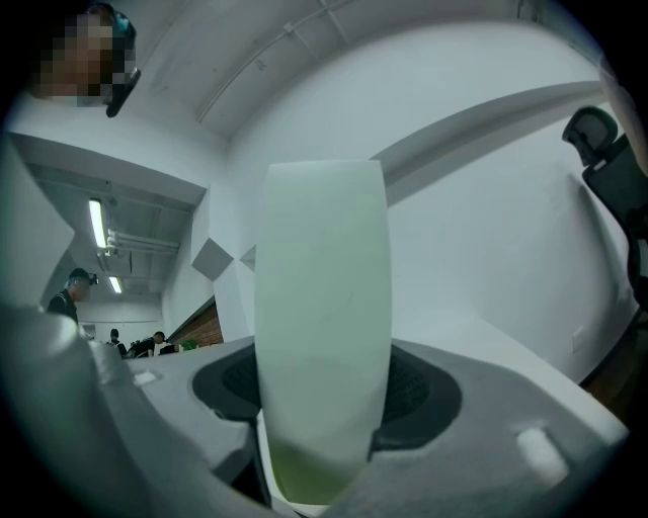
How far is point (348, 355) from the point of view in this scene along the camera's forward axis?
7.3 cm

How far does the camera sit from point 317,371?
0.239ft

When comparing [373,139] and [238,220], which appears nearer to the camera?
[373,139]

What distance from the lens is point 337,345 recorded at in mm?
74

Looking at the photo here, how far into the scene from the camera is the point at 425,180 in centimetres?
55.9

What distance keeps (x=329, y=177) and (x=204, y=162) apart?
5.548 feet

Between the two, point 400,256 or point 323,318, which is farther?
point 400,256

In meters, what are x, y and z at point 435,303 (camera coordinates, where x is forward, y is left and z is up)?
(0.506, -0.433, -0.173)

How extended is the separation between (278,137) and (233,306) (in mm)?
1174

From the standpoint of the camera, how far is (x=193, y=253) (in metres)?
0.951

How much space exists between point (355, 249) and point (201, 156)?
1795 mm

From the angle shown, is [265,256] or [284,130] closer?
[265,256]

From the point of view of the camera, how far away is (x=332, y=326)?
0.248 ft

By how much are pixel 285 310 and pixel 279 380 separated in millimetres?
44

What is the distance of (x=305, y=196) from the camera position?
8.6 centimetres

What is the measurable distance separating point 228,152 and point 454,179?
2.078m

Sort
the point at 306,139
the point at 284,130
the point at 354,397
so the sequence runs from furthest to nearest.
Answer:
the point at 284,130 > the point at 306,139 > the point at 354,397

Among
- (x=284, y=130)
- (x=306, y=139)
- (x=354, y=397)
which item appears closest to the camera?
(x=354, y=397)

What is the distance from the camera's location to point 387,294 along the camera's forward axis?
77 millimetres

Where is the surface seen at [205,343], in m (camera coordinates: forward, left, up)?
(1.567, 1.572, -1.123)

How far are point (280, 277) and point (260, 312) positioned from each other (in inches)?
0.88

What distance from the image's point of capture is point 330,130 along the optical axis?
2.161 ft

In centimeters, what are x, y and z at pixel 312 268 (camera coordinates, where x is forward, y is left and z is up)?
(8.0, 0.6, -0.5)
